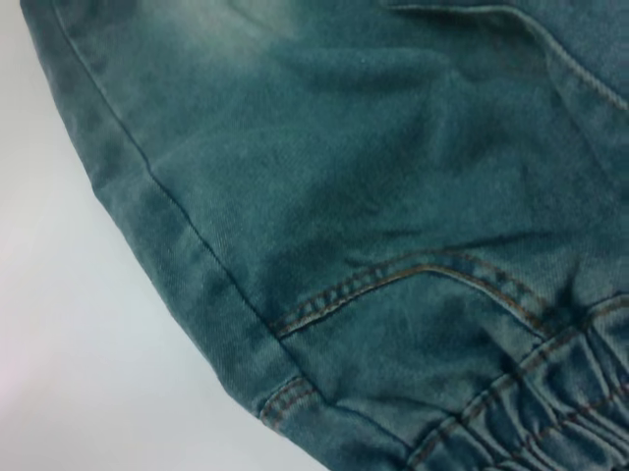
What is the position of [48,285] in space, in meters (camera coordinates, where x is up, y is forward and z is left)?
(-0.025, 0.317, 0.144)

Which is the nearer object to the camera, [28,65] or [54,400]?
[54,400]

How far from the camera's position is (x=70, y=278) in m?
0.31

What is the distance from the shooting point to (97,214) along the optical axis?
0.32m

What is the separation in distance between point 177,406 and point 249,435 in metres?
0.04

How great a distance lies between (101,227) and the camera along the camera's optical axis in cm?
31.6

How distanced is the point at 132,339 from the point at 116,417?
0.117ft

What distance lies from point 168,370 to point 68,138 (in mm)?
167

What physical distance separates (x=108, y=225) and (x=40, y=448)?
11.3 cm

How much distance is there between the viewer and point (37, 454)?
28.0cm

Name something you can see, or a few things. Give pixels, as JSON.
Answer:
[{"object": "pocket stitching", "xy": [415, 265]}]

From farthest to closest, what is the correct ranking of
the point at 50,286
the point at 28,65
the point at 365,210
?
the point at 28,65 > the point at 50,286 > the point at 365,210

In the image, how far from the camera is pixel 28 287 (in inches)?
12.66

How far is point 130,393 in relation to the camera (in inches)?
10.68

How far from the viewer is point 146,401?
266 millimetres

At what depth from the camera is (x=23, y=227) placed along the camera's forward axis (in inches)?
13.39

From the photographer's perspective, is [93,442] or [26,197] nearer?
[93,442]

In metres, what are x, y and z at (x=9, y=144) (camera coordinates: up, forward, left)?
(0.057, 0.371, 0.192)
